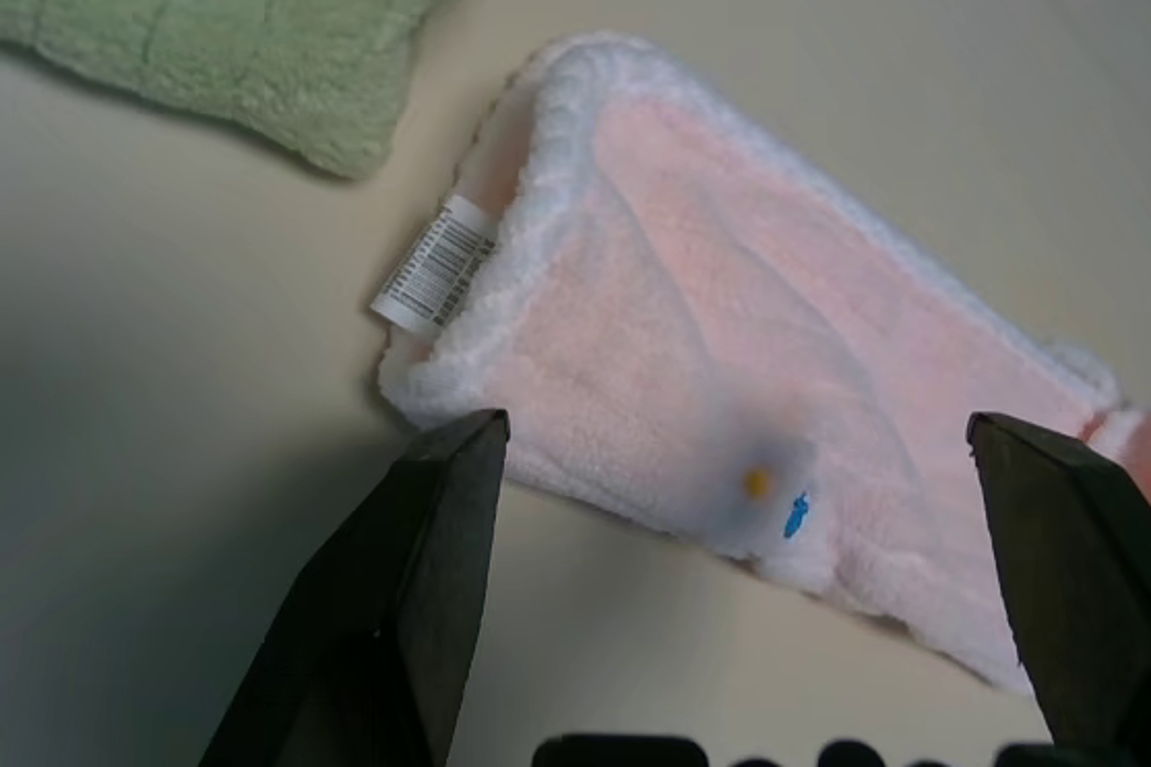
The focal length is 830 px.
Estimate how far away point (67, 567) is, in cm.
11.1
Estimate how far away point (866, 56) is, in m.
0.298
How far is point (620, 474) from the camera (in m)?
0.154
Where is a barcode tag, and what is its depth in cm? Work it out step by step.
Location: (424, 292)
Edge pixels: (401, 325), (483, 211)
Size in pixels = sqrt((483 - 401)^2 + (325 - 211)^2) = 140 px
Actual size: about 2.5 cm
Depth = focal length * actual size / size in pixels = 830 * 2.5 / 140 = 14.8 cm
